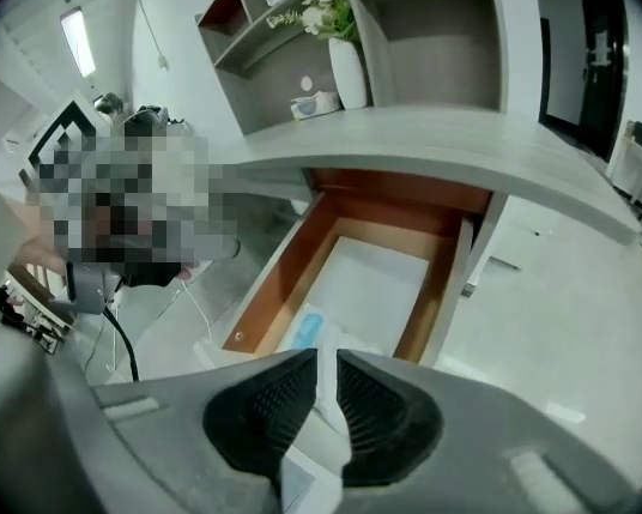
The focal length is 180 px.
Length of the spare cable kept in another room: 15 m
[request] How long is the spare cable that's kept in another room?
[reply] The spare cable is 15 m long.
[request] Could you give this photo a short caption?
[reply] A robot gripper reaches toward an open drawer beneath a pale desk.
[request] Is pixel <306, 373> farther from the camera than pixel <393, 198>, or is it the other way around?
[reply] pixel <393, 198>
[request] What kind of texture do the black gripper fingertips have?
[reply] The black fingertips have a bumpy, grid-like texture on their inner faces.
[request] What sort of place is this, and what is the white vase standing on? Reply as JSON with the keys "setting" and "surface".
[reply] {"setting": "indoor room", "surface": "pale desktop"}
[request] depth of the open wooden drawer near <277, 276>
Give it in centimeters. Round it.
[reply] 22
